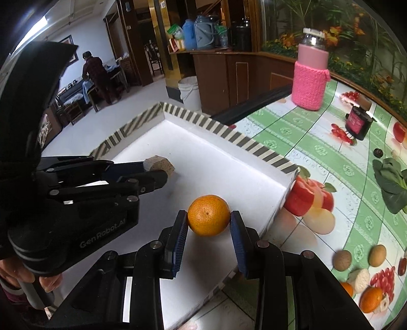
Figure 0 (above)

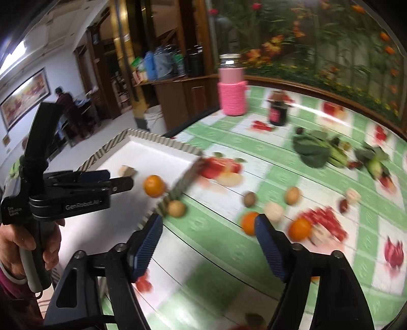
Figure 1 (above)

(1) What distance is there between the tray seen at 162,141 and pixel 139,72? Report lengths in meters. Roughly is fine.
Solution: Approx. 1.77 metres
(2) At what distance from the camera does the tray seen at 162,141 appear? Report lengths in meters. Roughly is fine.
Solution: Approx. 0.31 metres
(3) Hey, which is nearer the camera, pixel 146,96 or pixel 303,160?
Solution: Pixel 303,160
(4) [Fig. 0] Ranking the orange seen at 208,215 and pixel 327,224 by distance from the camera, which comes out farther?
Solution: Pixel 327,224
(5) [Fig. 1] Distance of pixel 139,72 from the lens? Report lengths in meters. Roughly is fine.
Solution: Approx. 1.44 metres
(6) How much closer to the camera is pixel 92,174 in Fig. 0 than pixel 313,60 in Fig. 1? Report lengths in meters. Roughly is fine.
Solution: 0.59 metres
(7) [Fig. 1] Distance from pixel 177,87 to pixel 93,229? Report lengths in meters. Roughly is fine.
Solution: Approx. 1.41 metres
